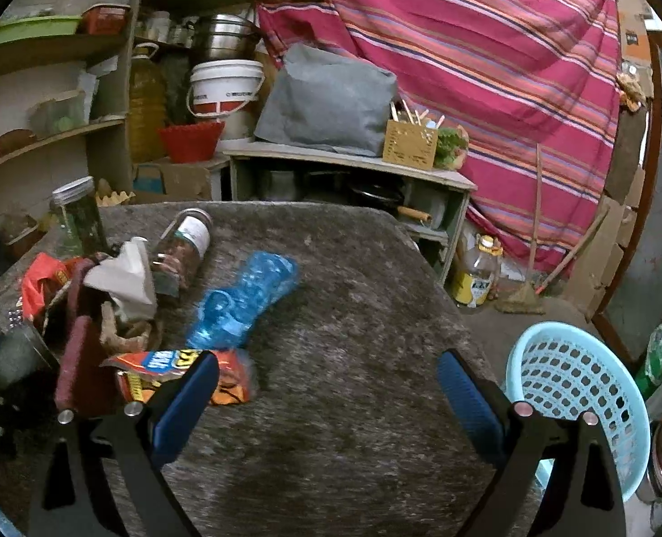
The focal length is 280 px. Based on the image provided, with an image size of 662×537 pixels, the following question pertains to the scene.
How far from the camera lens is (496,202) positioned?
1.106 m

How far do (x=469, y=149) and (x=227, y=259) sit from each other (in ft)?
3.672

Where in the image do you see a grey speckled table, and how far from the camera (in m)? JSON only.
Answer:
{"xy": [349, 336], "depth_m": 0.240}

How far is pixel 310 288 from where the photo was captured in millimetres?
295

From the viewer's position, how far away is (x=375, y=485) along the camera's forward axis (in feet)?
0.420

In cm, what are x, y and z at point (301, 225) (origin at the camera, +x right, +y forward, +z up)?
(-4.7, 43.3, 6.9)

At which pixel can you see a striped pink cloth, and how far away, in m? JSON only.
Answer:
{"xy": [484, 66], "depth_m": 0.794}

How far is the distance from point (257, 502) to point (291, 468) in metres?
0.032

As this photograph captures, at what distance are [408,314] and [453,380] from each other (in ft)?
0.583

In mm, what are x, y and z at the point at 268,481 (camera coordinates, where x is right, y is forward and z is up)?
(-37, 125, -126)

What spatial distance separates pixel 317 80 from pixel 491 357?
1.131 metres

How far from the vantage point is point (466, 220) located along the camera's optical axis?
116.4 cm

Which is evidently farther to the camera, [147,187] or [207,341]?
[147,187]

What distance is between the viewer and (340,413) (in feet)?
0.571

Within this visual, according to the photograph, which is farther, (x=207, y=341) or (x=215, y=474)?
(x=207, y=341)

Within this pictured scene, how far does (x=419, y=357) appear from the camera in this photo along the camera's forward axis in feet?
0.723

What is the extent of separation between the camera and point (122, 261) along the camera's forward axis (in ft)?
0.628

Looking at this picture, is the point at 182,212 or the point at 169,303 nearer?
the point at 169,303

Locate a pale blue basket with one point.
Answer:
[574,390]

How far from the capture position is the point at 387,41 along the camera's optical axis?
817mm
